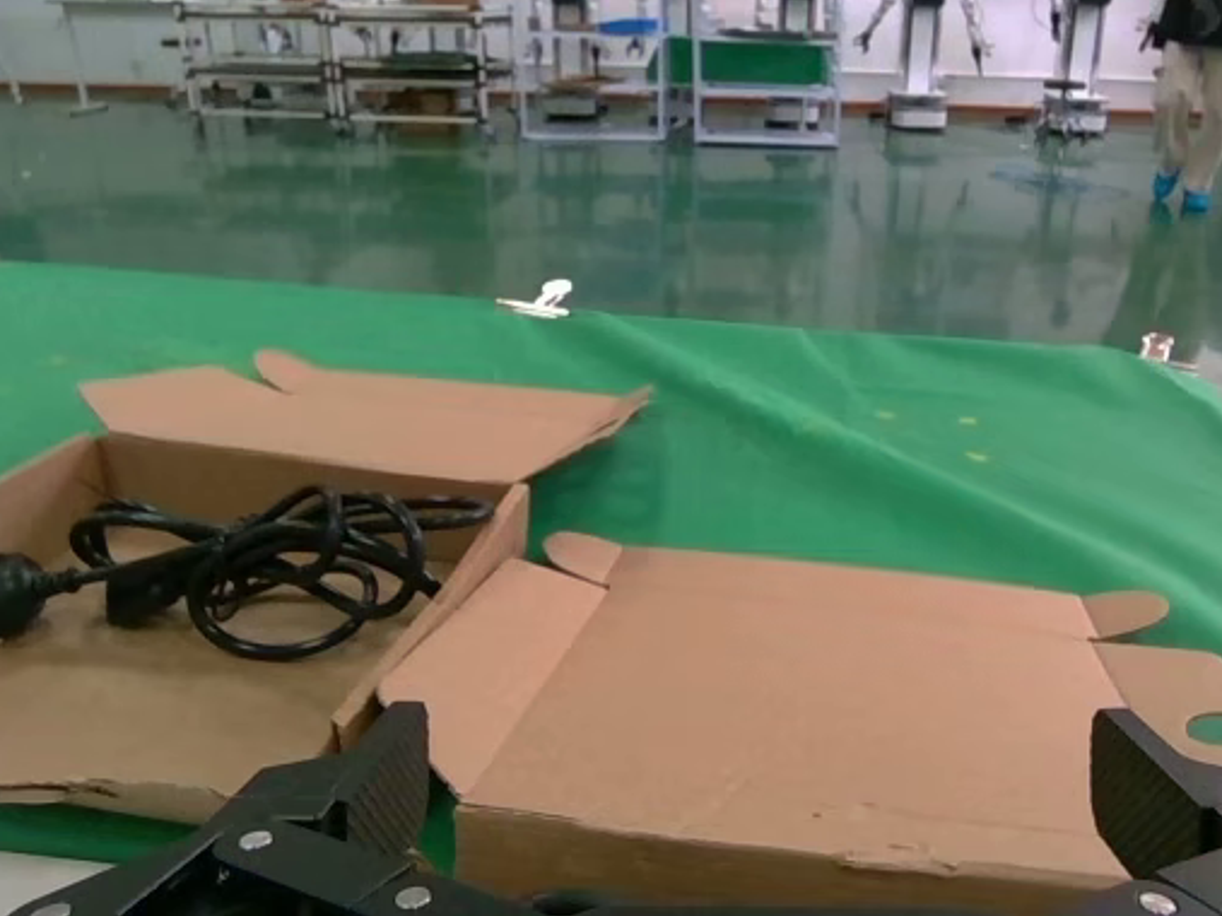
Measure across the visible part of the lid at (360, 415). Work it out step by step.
Real size ≈ 30.7 cm
Endpoints: (83, 386), (598, 441)
Apparent size = √((598 − 83)² + (441 − 386)²) = 518 px
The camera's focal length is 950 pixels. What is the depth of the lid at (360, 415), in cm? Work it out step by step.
Depth = focal length × real size ÷ apparent size = 950 × 30.7 ÷ 518 = 56.3 cm
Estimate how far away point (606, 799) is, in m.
0.302
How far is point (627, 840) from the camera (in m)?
0.286
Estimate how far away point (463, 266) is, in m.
3.149
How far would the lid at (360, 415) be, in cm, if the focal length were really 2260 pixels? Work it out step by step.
Depth = focal length × real size ÷ apparent size = 2260 × 30.7 ÷ 518 = 133.9 cm
